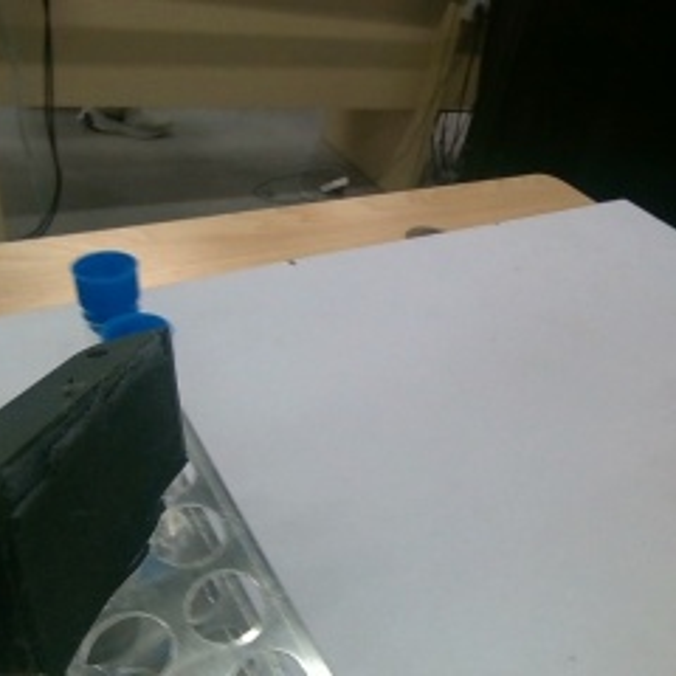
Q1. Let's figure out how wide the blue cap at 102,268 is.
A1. 0.6 inches

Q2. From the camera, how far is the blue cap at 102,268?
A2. 6.4 inches

